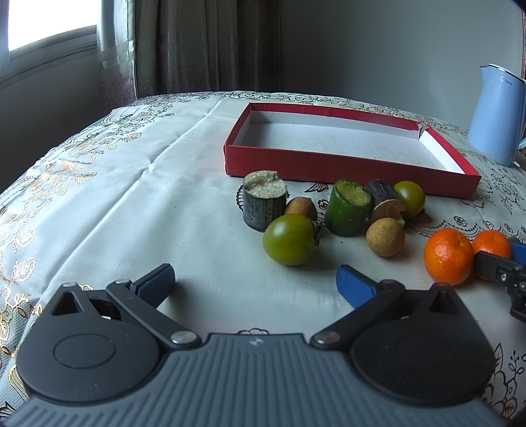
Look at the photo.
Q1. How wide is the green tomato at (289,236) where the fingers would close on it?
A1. The estimated width of the green tomato at (289,236) is 3.2 cm.

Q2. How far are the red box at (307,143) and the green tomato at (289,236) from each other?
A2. distance from the red box at (307,143) to the green tomato at (289,236) is roughly 20.3 cm

